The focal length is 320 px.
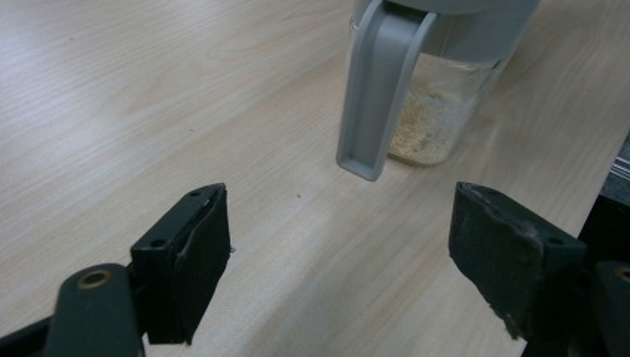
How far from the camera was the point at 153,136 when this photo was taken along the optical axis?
193 mm

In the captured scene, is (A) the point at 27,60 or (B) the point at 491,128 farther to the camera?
(A) the point at 27,60

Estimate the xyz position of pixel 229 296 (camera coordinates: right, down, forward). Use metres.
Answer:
(-0.037, 0.050, 0.138)

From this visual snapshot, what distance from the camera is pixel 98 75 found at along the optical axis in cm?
22.8

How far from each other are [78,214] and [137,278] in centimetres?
12.5

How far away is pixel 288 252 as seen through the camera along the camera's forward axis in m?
0.151

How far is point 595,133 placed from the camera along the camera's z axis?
0.205 m

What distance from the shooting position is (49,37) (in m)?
0.255

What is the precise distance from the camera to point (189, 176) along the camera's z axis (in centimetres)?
17.6

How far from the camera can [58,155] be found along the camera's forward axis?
18.2 cm

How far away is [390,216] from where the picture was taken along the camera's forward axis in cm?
16.4

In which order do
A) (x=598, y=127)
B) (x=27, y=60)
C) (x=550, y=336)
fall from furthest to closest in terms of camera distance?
(x=27, y=60) > (x=598, y=127) > (x=550, y=336)

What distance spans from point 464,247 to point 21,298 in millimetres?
174

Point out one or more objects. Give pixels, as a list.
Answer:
- clear jar [431, 112]

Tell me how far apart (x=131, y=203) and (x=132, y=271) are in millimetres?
112

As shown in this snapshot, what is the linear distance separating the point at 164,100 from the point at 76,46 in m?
0.105

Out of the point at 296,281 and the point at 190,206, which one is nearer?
the point at 190,206

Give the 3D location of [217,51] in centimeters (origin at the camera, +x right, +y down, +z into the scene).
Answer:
(-7.6, -10.0, 25.1)
